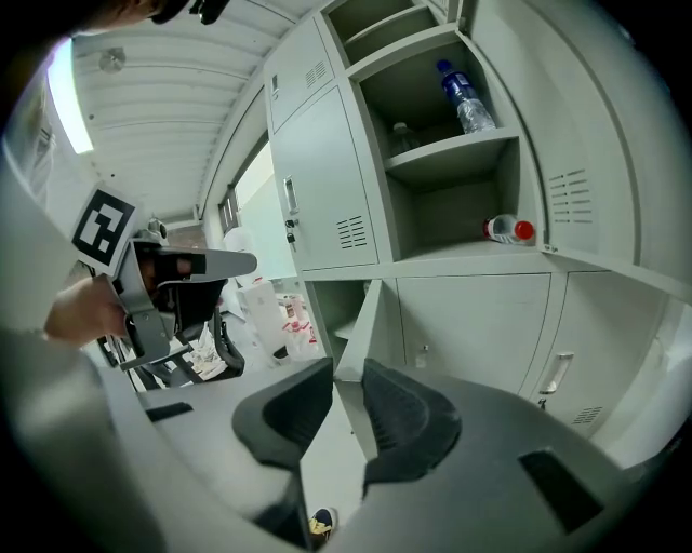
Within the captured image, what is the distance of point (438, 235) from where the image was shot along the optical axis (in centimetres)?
57.0

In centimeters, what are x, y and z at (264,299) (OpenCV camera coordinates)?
(-74.8, 19.5, 136.2)

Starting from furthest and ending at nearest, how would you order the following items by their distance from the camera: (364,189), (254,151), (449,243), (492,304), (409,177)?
1. (254,151)
2. (449,243)
3. (409,177)
4. (364,189)
5. (492,304)

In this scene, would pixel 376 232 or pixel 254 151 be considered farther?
pixel 254 151

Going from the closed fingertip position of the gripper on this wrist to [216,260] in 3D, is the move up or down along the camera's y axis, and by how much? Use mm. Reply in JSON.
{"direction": "up", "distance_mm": 70}

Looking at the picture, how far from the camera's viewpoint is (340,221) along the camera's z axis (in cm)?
34.6

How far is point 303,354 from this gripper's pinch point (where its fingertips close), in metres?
1.130

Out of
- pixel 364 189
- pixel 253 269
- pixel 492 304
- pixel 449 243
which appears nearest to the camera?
pixel 253 269

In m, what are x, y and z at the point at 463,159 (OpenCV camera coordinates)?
(0.251, -0.259, 0.264)

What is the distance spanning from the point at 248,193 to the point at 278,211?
1005 millimetres

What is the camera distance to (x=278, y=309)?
1.465 meters

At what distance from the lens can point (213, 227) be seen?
112.99 inches

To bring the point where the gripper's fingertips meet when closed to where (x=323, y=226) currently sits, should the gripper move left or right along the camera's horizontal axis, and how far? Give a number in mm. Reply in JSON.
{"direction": "left", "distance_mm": 50}

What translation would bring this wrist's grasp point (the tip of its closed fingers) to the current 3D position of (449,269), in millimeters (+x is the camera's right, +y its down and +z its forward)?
(172, -67, 135)

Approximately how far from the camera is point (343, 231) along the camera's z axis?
348 mm

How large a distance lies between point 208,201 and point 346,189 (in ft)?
13.048

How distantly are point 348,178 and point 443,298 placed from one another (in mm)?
292

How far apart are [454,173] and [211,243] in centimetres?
433.2

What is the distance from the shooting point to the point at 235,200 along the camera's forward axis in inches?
96.06

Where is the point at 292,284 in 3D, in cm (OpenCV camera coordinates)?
(-70.7, 8.5, 201.9)

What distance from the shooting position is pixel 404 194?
421mm

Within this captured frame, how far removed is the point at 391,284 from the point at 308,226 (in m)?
0.257

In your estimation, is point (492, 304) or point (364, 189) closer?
point (492, 304)

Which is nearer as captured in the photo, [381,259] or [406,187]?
[381,259]

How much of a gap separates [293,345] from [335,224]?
1.087m

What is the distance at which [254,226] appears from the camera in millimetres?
2184

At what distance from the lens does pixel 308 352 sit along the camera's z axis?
1054 mm
